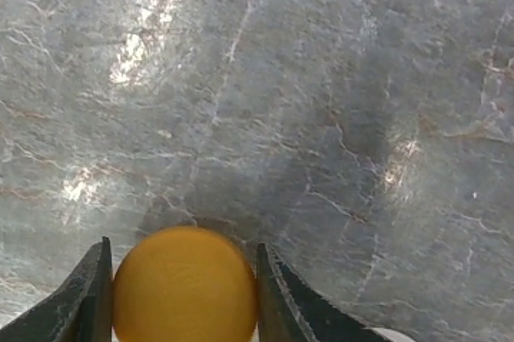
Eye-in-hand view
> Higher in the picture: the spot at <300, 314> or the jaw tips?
the jaw tips
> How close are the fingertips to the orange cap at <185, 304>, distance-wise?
roughly 1.4 cm
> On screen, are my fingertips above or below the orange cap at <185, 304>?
above
